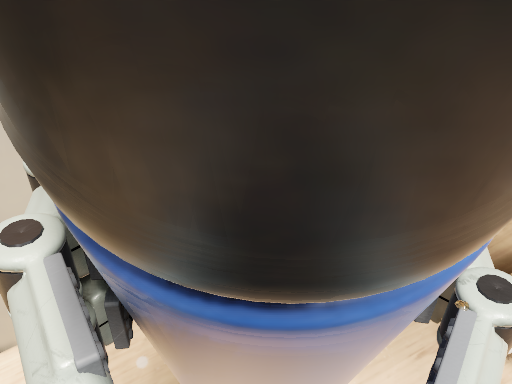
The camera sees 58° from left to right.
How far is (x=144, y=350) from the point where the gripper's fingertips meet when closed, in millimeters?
237

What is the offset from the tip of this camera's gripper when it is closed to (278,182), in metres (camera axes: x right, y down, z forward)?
(-0.001, 0.005, -0.115)

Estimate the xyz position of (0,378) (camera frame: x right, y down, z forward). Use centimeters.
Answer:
(-18.2, 13.3, 32.8)

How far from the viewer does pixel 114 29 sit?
0.02m

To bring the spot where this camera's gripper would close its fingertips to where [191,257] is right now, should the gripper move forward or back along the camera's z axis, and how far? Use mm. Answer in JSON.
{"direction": "back", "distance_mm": 104}

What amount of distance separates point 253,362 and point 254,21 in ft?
0.20

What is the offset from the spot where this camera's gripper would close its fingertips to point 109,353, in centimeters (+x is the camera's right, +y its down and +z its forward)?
(-10.9, 12.2, 18.7)

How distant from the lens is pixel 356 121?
2.6 centimetres

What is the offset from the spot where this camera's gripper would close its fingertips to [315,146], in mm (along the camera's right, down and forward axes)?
(1, 3, -118)

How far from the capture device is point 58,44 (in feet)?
0.09

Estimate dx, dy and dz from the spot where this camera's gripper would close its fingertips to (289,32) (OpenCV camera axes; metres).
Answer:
(-0.001, -0.002, -0.124)

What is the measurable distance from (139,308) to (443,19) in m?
0.06

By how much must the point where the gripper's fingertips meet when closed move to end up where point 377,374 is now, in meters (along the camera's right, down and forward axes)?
(0.079, 0.128, 0.164)

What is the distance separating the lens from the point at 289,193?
32mm

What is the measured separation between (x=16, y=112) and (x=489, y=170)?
3.8 cm

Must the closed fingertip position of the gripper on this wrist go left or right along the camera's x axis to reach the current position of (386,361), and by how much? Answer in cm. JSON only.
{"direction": "right", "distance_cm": 8.6}

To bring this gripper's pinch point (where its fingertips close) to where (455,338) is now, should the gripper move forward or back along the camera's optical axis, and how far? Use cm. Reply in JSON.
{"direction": "back", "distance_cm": 5.9}

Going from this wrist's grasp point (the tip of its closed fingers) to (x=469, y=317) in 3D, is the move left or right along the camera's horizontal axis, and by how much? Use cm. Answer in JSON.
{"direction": "right", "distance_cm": 3.9}

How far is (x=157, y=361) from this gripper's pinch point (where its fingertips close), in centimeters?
23.2

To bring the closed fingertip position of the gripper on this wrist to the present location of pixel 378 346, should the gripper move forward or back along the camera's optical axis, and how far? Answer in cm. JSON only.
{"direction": "back", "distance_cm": 6.7}
